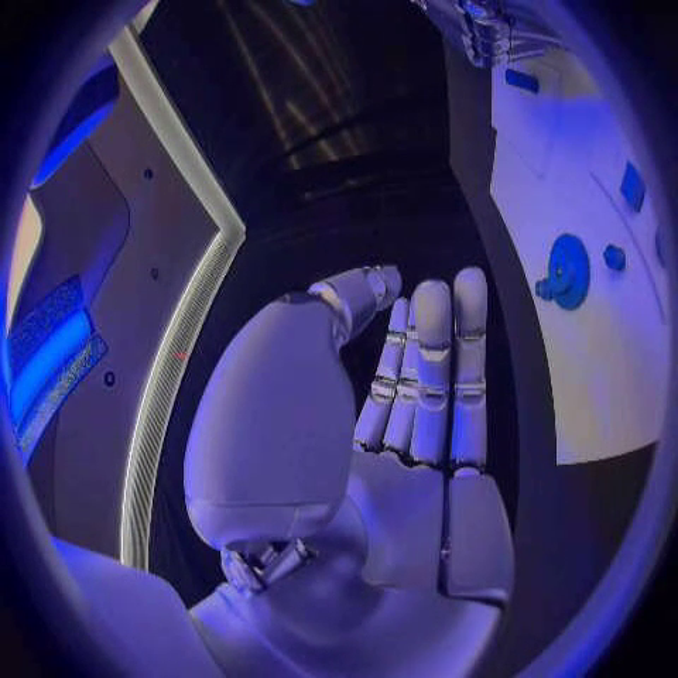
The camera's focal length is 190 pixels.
Operator: How far does the camera sit from the surface at column 198, row 187? Roughly is fine. Write numbers in words.
Robot: one hundred twenty-one centimetres
